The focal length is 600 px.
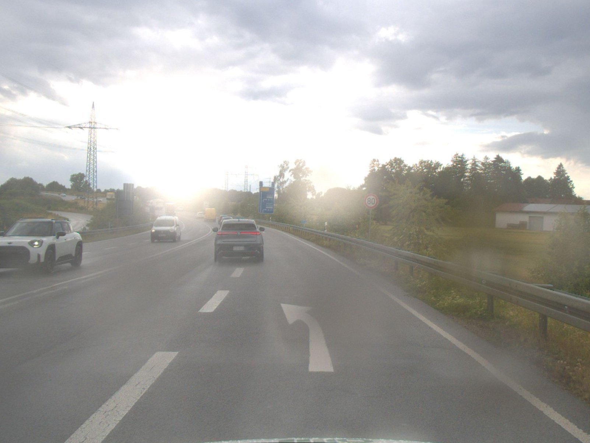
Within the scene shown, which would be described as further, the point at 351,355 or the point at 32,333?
the point at 32,333

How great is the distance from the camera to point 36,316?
30.4 ft

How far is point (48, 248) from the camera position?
57.5 ft

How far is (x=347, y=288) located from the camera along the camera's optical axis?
43.5ft

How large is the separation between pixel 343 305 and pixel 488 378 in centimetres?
500

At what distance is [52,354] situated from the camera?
6.72 m

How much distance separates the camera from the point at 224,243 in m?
20.1

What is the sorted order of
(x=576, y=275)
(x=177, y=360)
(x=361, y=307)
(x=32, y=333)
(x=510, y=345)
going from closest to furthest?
(x=177, y=360)
(x=510, y=345)
(x=32, y=333)
(x=361, y=307)
(x=576, y=275)

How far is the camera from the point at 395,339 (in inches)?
299

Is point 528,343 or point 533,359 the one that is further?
point 528,343

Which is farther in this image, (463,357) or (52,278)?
(52,278)

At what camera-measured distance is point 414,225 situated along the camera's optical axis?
4255 centimetres

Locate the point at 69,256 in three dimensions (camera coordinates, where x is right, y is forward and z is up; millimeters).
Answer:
(-7025, 18555, -1023)

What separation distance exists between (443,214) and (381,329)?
37.9 metres

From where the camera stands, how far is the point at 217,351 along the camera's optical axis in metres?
6.87

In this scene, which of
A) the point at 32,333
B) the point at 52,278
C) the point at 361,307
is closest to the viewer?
the point at 32,333

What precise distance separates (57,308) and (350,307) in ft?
16.9

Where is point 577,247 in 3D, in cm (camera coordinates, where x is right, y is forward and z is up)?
(1080, 2280, -94)

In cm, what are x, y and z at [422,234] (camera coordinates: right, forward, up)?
(922, 4326, -87)

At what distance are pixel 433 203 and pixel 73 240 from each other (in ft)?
97.9

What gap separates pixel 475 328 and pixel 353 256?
14.8 m

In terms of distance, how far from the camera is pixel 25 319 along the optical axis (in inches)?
360

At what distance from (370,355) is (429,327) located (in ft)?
6.72
